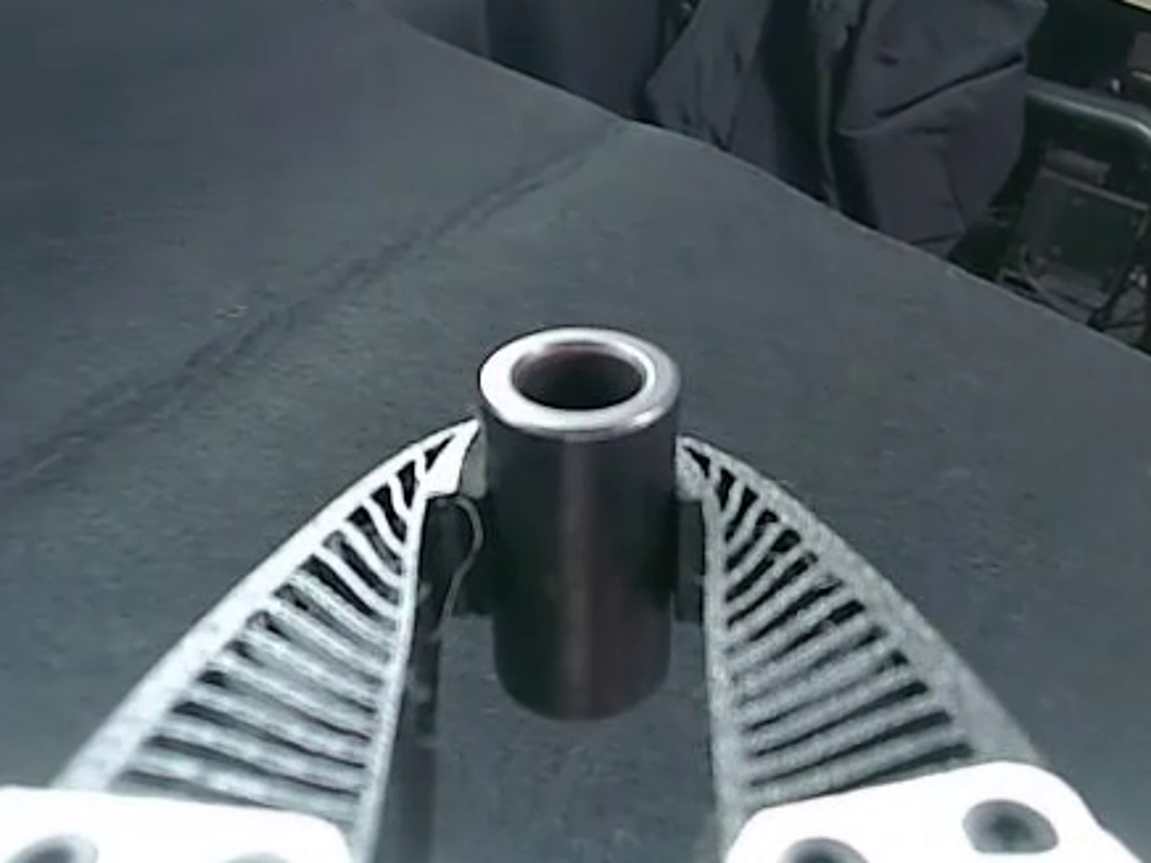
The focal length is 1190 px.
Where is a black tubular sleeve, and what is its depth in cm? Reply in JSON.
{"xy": [576, 558], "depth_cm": 11.8}
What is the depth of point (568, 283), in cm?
42.1
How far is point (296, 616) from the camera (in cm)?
9.8
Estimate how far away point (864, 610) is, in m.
0.100
